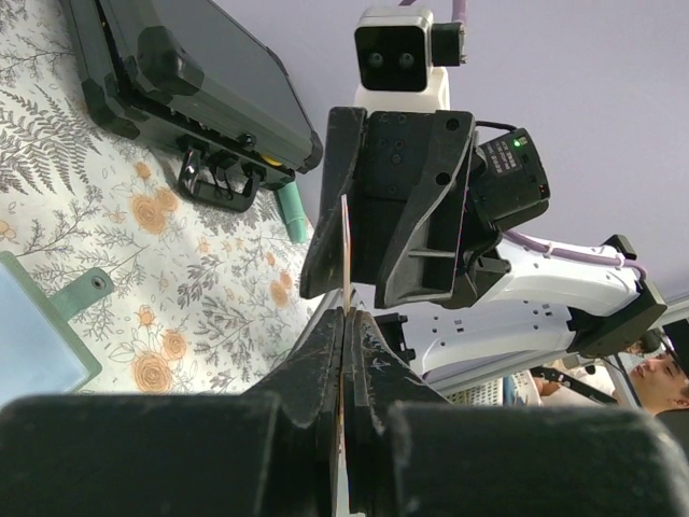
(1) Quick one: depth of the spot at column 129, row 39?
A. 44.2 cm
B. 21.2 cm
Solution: A. 44.2 cm
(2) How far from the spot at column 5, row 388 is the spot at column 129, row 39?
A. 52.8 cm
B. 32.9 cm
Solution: B. 32.9 cm
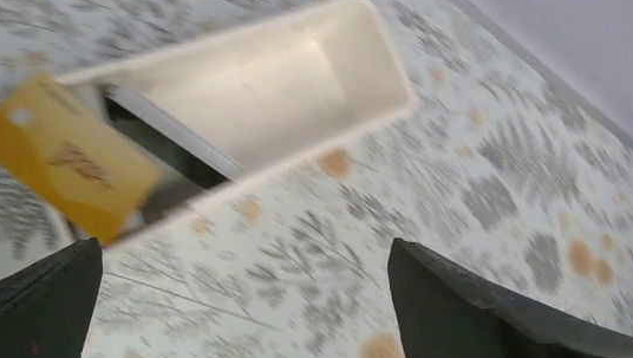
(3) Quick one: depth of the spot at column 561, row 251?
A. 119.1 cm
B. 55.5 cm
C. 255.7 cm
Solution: B. 55.5 cm
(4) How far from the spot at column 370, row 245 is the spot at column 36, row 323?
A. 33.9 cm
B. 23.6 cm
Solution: A. 33.9 cm
